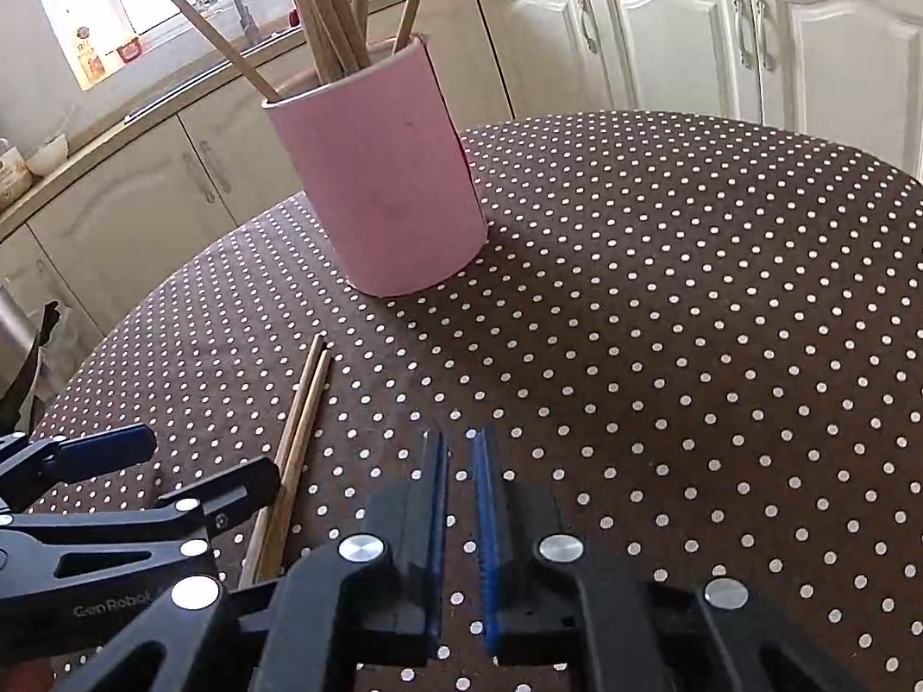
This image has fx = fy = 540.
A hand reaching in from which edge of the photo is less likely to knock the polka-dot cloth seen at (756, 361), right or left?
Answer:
left
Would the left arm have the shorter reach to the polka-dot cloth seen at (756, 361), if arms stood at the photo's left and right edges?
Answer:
no
